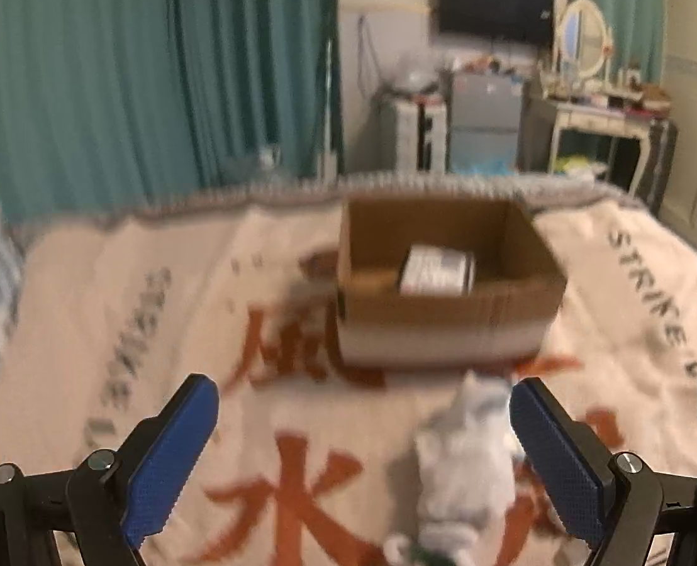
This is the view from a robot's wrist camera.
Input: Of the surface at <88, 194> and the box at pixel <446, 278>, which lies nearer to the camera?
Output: The box at pixel <446, 278>.
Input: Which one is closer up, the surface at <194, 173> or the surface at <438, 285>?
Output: The surface at <438, 285> is nearer the lens.
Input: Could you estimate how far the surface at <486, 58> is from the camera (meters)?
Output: Its depth is about 1.85 m.
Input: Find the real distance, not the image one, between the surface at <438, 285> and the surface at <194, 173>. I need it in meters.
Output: roughly 2.12 m
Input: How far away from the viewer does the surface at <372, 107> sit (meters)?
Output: Its depth is about 2.07 m.
